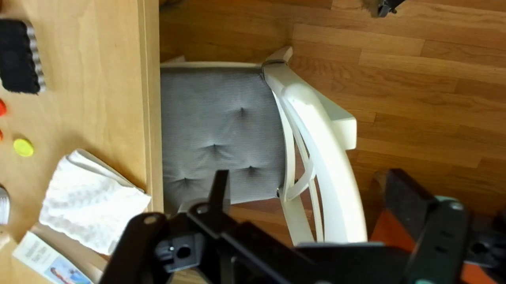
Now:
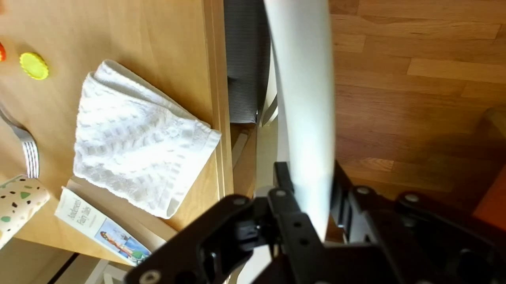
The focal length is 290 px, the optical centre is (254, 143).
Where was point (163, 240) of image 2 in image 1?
[101, 271]
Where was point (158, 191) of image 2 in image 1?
[103, 235]
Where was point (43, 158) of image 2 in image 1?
[13, 208]
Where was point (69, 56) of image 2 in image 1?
[51, 143]
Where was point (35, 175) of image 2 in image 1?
[2, 221]
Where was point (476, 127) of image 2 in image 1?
[369, 186]
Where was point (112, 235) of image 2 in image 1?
[60, 270]
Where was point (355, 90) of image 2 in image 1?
hidden
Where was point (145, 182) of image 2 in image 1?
[94, 228]
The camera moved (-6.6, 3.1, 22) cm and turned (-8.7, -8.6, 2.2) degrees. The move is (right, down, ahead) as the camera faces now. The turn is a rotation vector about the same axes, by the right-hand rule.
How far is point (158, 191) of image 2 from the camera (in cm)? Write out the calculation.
Same point in image 1: (103, 235)
Lens distortion: small
Corrected for the turn = (103, 235) rotated by (8.7, 8.6, -2.2) degrees = (161, 189)
Disparity in x = 161 − 158 = 3 px, too small to triangulate
Depth ≈ 36.7 cm
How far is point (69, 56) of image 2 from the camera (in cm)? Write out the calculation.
Same point in image 1: (51, 143)
Lens distortion: small
Corrected for the turn = (51, 143) rotated by (8.7, 8.6, -2.2) degrees = (108, 107)
Disparity in y = 107 − 56 = 51 px
Pixels from centre = 107 − 143 = -36 px
Depth = (focal length × move down − pixels from centre × move ahead) / disparity = (290 × 3.1 − (-36) × 22) / 51 = (899 − (-792)) / 51 = 1691 / 51 = 33.2 cm
